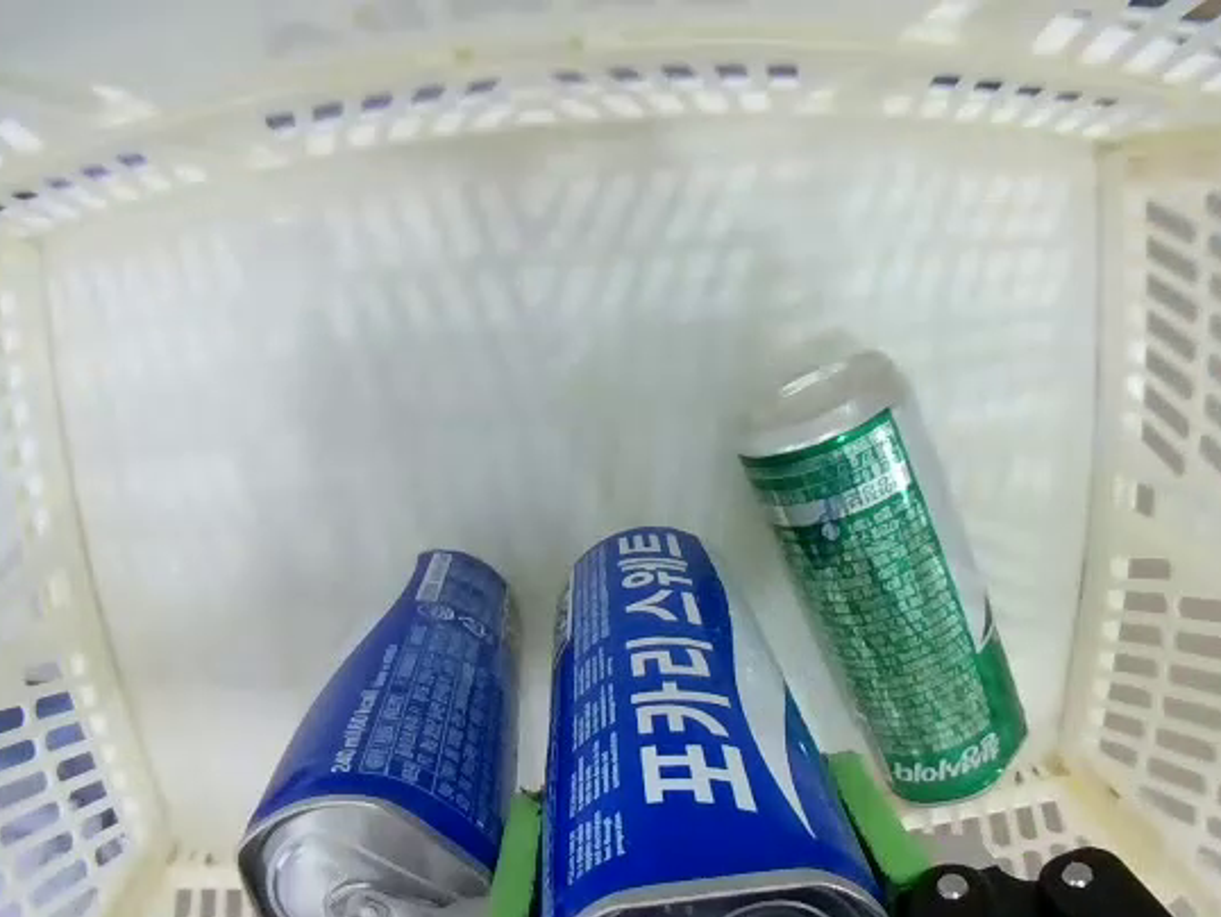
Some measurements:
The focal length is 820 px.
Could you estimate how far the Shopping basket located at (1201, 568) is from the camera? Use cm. 21.0
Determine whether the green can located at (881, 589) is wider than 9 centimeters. No.
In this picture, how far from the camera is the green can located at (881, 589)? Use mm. 216
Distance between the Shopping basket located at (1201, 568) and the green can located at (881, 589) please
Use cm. 10.3
